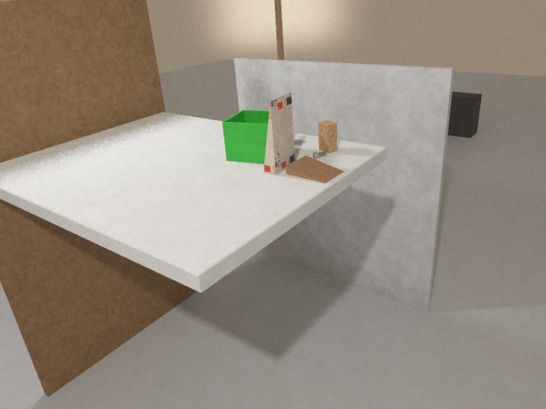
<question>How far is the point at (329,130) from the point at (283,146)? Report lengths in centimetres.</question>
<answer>12.2 centimeters.</answer>
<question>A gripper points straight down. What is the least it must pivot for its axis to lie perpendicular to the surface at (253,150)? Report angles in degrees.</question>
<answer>90°.</answer>
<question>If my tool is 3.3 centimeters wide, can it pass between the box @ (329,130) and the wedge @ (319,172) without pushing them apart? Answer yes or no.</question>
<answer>Yes.</answer>
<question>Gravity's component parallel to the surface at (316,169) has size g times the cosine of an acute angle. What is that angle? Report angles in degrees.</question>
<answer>79°.</answer>
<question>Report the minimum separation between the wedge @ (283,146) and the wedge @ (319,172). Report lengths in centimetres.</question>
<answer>1.5 centimeters.</answer>
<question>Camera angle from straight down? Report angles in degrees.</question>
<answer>64°.</answer>
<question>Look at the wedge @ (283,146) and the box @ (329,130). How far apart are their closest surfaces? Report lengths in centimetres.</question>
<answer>8.4 centimeters.</answer>
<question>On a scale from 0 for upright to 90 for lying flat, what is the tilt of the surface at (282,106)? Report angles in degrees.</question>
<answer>0°.</answer>
